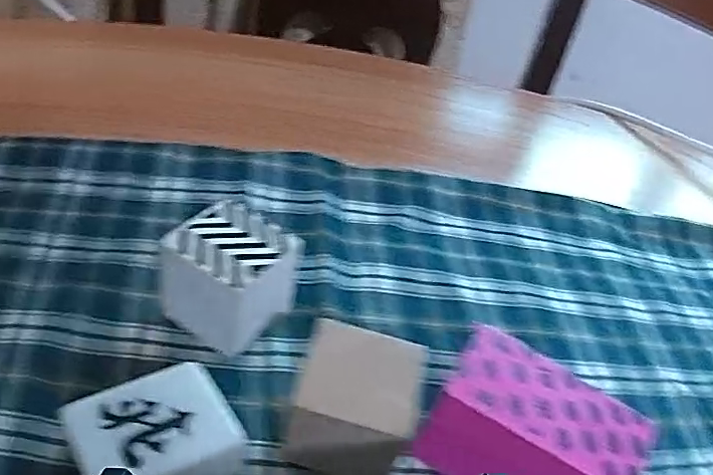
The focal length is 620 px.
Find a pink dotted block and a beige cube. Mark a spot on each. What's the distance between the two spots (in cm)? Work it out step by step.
Pink dotted block: at (514, 415), depth ≈ 14.9 cm
Beige cube: at (359, 397), depth ≈ 14.9 cm
Offset in the image plane ≈ 4.1 cm
Depth offset = 14.9 − 14.9 = 0.0 cm
Total distance = √(offset in the image plane² + depth offset²) = √(4.1² + 0.0²) = 4.1 cm
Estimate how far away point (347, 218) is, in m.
0.24
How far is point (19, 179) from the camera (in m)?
0.23
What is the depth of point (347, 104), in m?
0.32
